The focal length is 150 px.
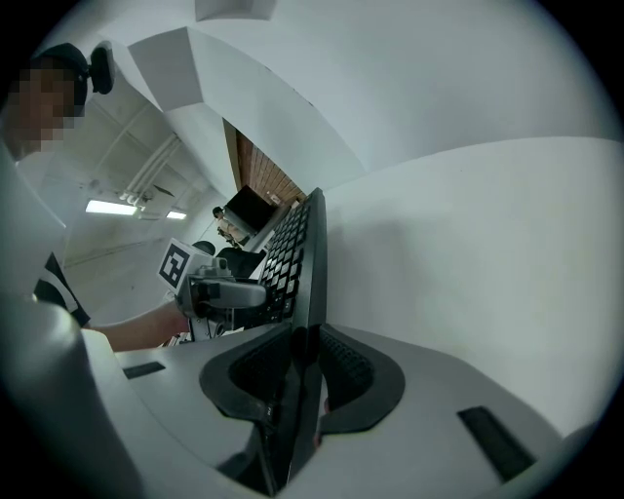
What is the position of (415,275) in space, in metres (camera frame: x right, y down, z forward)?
(0.101, 0.025, 0.122)

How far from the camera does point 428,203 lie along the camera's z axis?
0.496ft

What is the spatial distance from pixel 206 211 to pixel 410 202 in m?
6.119

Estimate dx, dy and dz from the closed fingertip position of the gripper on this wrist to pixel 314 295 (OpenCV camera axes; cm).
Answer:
(1.0, -1.4, 1.2)

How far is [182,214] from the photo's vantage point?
13.641ft

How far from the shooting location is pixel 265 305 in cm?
15.2

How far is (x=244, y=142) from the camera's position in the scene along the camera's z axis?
97.8 centimetres

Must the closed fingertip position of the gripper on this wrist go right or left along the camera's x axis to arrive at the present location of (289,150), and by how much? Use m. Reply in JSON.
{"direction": "left", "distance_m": 0.069}

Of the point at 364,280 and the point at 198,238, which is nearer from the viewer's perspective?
the point at 364,280

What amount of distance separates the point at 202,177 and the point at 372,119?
17.073 feet

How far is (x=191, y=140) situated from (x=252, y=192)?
1.084 metres

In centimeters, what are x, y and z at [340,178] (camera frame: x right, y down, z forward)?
(9.5, -22.1, 42.8)

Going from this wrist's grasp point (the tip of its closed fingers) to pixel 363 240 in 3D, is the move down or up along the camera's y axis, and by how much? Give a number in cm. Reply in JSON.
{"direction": "up", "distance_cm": 6.7}

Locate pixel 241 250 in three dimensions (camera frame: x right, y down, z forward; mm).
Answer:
(-553, 13, 1114)

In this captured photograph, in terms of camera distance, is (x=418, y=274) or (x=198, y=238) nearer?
(x=418, y=274)

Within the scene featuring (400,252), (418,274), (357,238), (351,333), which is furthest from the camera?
(357,238)

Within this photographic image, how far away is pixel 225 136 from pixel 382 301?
3.961ft

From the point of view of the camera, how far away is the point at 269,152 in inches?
21.99

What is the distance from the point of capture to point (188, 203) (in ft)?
13.418

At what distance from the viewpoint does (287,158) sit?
20.51 inches

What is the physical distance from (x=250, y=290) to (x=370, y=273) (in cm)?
14.1

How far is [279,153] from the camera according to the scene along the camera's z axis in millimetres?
519

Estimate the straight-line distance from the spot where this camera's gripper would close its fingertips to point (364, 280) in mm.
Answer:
98

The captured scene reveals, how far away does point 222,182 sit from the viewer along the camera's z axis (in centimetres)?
238.0

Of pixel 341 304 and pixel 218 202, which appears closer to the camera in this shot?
pixel 341 304

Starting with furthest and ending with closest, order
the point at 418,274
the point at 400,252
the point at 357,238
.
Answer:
the point at 357,238
the point at 400,252
the point at 418,274

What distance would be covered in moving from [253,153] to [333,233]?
1.200 meters
